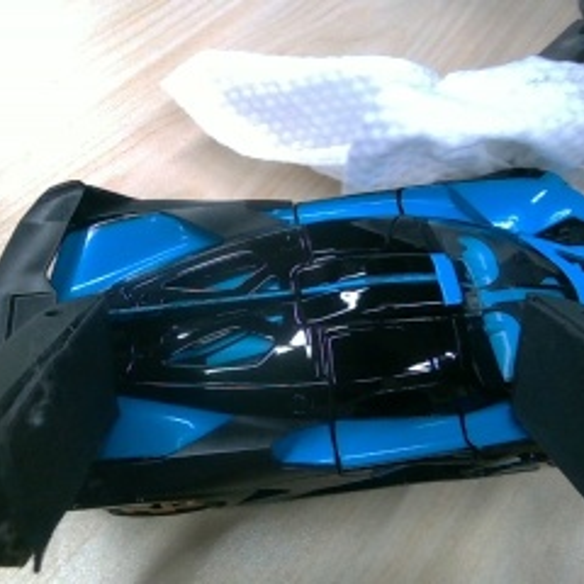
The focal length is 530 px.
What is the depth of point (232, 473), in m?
0.095
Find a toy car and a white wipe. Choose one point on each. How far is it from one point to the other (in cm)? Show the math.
Toy car: pixel (315, 319), depth ≈ 10.0 cm
White wipe: pixel (390, 127), depth ≈ 13.2 cm
Offset in the image plane ≈ 5.1 cm
Depth offset = 13.2 - 10.0 = 3.2 cm
Distance = √(offset in the image plane² + depth offset²) = √(5.1² + 3.2²) = 6.0 cm
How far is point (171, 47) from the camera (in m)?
0.193
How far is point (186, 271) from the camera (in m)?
0.111
